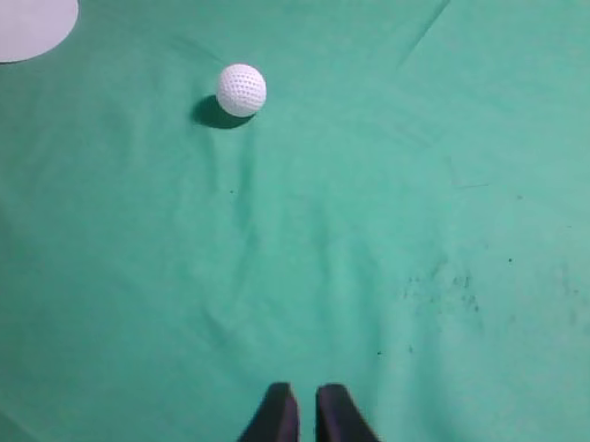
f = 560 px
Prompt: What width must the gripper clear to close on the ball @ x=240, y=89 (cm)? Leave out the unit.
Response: 3.8

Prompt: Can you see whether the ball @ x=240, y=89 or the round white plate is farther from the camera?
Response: round white plate

